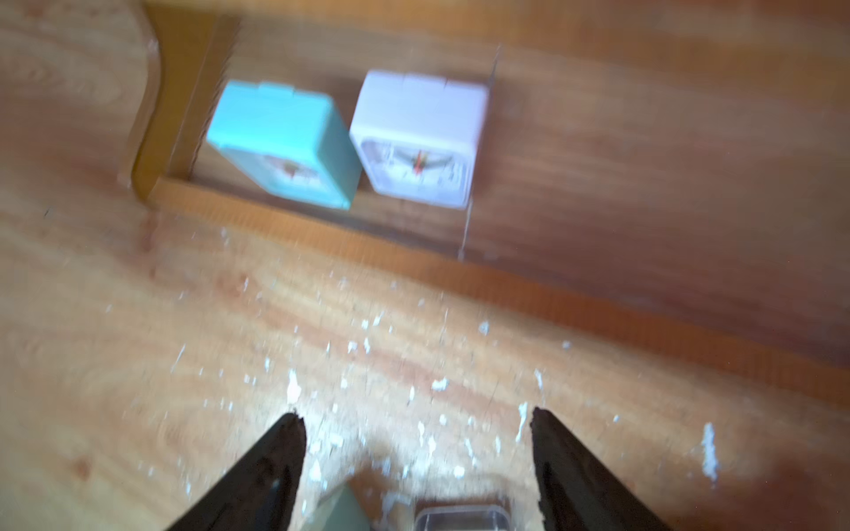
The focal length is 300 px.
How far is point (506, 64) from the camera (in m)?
0.214
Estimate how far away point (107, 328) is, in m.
0.233
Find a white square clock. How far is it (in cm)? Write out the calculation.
Position in the image: (417, 122)
Opposite edges: (352, 124), (477, 148)
Size in pixels = √((477 − 352)² + (148 − 124)²) = 127 px
Actual size ≈ 5.8 cm
Depth = focal length × actual size / size in pixels = 300 × 5.8 / 127 = 13.7 cm
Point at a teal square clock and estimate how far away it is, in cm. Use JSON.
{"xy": [279, 131], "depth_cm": 14.2}
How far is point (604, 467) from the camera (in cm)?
6.9
